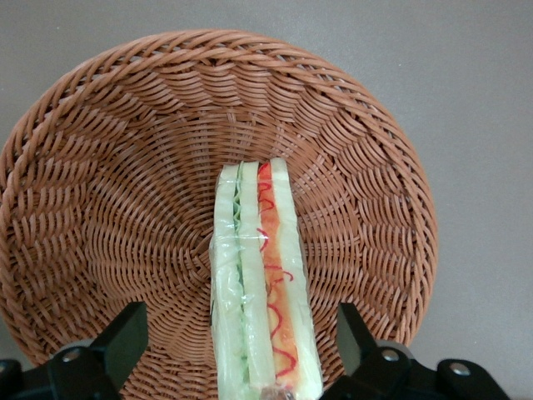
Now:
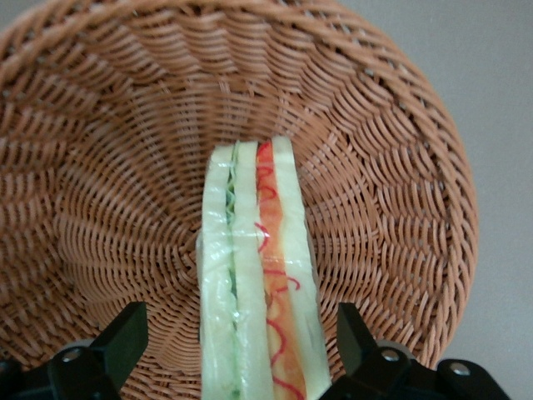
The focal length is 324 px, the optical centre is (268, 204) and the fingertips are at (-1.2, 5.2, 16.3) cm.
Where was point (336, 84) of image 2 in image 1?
[322, 117]
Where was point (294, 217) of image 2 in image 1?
[288, 223]
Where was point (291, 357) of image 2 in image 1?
[286, 330]
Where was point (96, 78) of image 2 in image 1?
[127, 110]
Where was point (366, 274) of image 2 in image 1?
[349, 274]
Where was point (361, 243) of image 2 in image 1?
[345, 247]
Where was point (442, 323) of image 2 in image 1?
[411, 313]
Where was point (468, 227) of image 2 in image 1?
[429, 233]
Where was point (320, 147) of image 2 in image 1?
[310, 166]
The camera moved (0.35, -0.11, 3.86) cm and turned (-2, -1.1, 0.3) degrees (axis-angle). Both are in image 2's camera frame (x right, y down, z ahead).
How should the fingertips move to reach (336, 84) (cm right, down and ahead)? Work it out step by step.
Same point in image 1: (322, 117)
Lens distortion: small
Corrected for the turn = (322, 117) rotated by (2, 1.1, -0.3) degrees = (329, 104)
Disparity in y = 104 - 84 = 20 px
Pixels from centre = 104 - 204 = -100 px
Depth = (focal length * move down - pixels from centre * move ahead) / disparity = (324 * (-0.11) - (-100) * 3.86) / 20 = (-35.64 - (-386)) / 20 = 350.36 / 20 = 17.5 cm
Right of the camera = (x - centre x) * depth / focal length = (336 - 268) * 17.5 / 324 = 3.7 cm
Down from the camera = (y - centre y) * depth / focal length = (84 - 204) * 17.5 / 324 = -6.5 cm
From the fingertips = (right, down, depth) - fingertips = (3.7, -6.5, 17.5) - (-1.2, 5.2, 16.3) = (4.9, -11.7, 1.2) cm
Is that point where the fingertips would close? no
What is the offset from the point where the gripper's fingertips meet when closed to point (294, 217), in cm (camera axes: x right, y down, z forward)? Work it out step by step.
Same point in image 1: (288, 223)
Lens distortion: small
Corrected for the turn = (288, 223) rotated by (2, 1.1, -0.3) degrees = (294, 212)
Disparity in y = 212 - 217 = -5 px, too small to triangulate
Depth ~ 15.1 cm
Right of the camera = (x - centre x) * depth / focal length = (294 - 268) * 15.1 / 324 = 1.2 cm
Down from the camera = (y - centre y) * depth / focal length = (217 - 204) * 15.1 / 324 = 0.6 cm
From the fingertips = (right, down, depth) - fingertips = (1.2, 0.6, 15.1) - (-1.2, 5.2, 16.3) = (2.4, -4.6, -1.2) cm
Is that point where the fingertips would close? no
